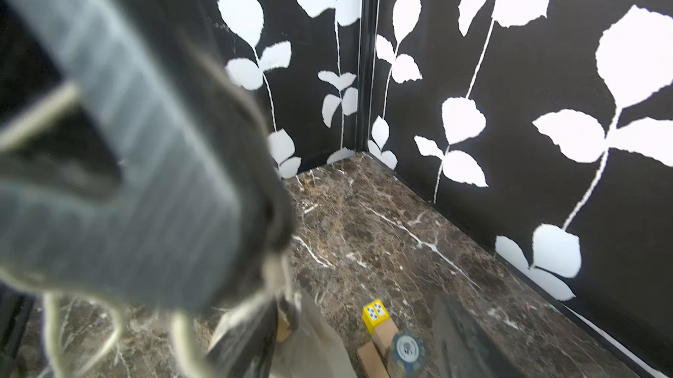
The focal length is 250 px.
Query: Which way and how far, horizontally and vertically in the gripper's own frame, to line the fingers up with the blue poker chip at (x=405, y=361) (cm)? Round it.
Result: Move 6 cm to the right and 23 cm down.
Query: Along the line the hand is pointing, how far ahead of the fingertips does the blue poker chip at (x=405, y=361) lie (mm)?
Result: Approximately 100 mm.
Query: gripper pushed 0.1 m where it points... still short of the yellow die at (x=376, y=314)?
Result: yes
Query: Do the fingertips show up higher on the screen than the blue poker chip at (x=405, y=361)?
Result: Yes.
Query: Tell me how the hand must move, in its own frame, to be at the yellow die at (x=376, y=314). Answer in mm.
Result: The fingertips will meet the yellow die at (x=376, y=314) after a gripper-frame move of 34 mm to the right, 262 mm down and 172 mm forward.
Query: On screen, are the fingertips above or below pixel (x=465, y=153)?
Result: In the photo, the fingertips are below pixel (x=465, y=153).
